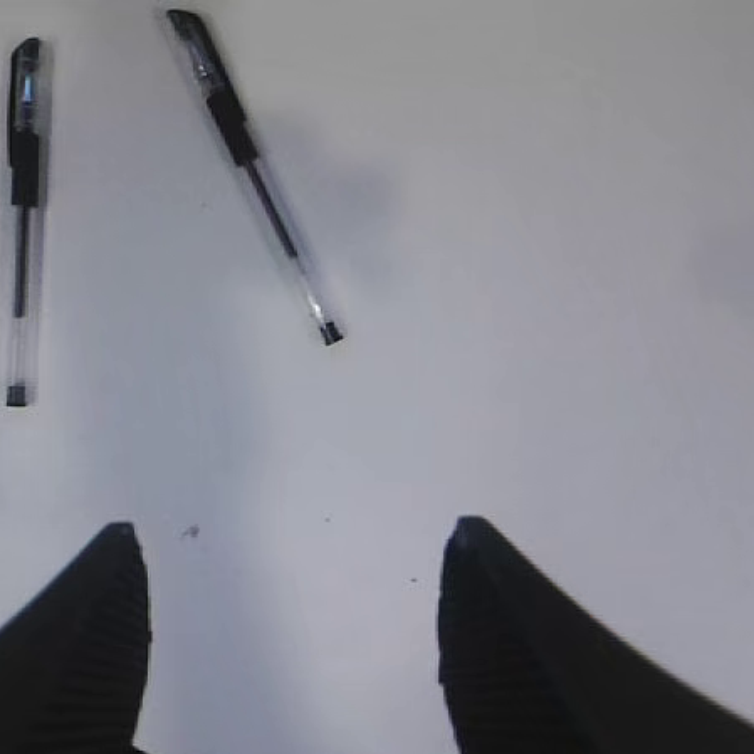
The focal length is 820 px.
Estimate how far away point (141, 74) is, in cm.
34.6
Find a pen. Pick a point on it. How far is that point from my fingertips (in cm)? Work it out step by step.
Where the fingertips would meet: at (289, 543), depth: about 12.1 cm
Pen: at (27, 88), depth: about 33.9 cm
Ahead = object depth - fingertip depth = 33.9 - 12.1 = 21.8 cm
Right of the fingertips: about -10.9 cm
Down from the fingertips: about -14.1 cm
Straight-line distance = sqrt(ahead^2 + right^2 + down^2) = sqrt(21.8^2 + (-10.9)^2 + (-14.1)^2) = 28.2 cm
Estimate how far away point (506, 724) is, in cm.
9.1
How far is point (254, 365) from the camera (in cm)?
34.7
